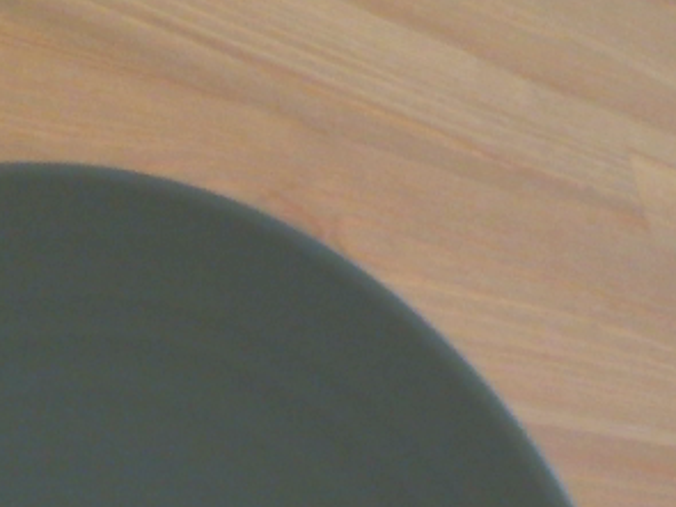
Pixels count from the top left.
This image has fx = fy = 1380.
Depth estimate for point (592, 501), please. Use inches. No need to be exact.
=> Approximately 18 in
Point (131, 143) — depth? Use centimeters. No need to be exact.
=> Approximately 39 cm
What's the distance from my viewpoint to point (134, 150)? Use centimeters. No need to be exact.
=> Approximately 39 cm
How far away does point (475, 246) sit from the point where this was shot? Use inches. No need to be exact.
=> Approximately 19 in
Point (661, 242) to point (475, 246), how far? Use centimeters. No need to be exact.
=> Approximately 12 cm
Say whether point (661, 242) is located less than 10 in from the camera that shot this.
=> No
